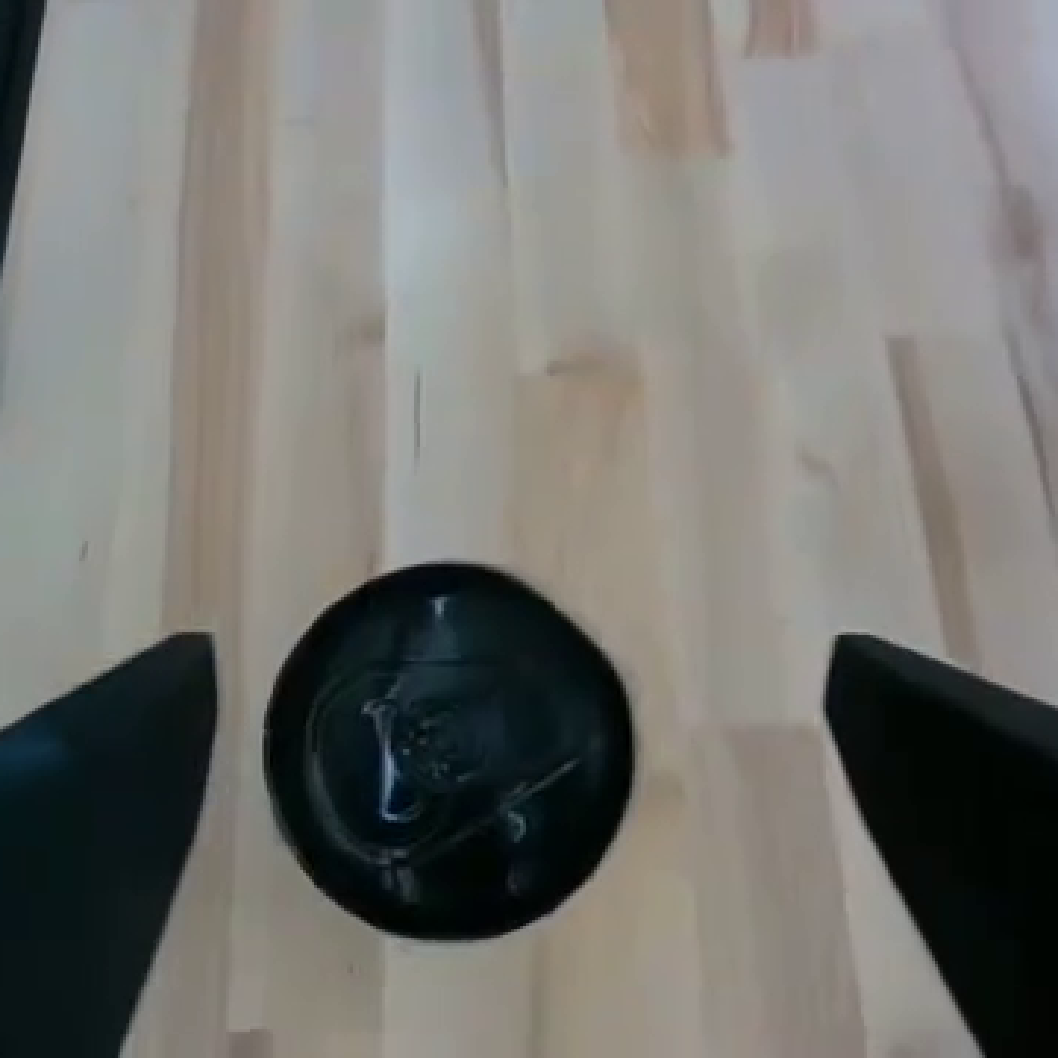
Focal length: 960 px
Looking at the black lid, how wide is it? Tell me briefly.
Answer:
Roughly 0.054 meters.
